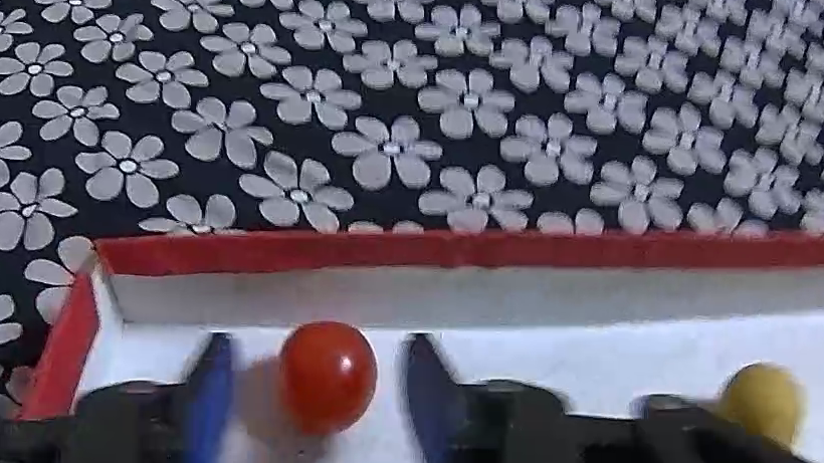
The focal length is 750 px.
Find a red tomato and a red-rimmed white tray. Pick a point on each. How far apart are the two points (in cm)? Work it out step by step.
Red tomato: pixel (330, 371), depth ≈ 17.6 cm
Red-rimmed white tray: pixel (609, 320), depth ≈ 20.8 cm
Offset across the image ≈ 8.3 cm
Depth offset = 20.8 − 17.6 = 3.2 cm
Straight-line distance = √(offset across the image² + depth offset²) = √(8.3² + 3.2²) = 8.9 cm
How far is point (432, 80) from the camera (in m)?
0.305
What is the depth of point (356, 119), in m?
0.290
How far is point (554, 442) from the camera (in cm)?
8.5
